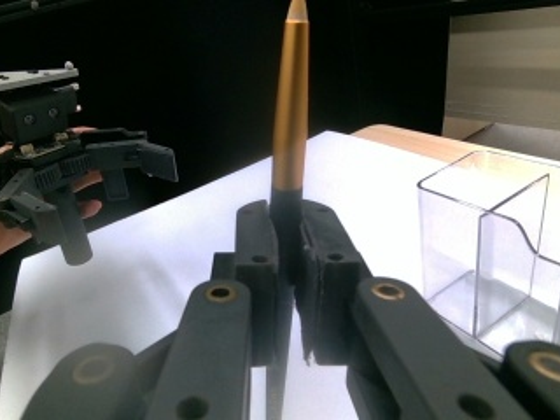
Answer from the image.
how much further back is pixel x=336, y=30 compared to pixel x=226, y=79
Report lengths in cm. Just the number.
20.5
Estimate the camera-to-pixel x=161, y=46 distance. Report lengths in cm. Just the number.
94.1
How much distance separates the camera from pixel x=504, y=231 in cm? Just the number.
19.6
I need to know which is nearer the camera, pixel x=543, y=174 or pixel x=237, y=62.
pixel x=543, y=174
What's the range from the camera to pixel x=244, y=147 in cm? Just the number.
112.8
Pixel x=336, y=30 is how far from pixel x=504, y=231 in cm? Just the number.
120.6
